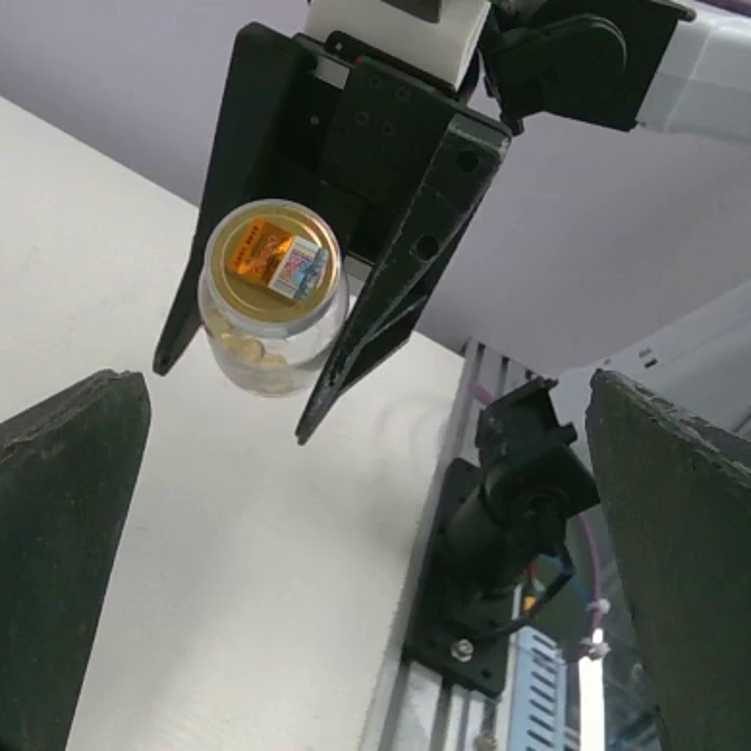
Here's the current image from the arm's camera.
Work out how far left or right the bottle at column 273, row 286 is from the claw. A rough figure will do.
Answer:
1 in left.
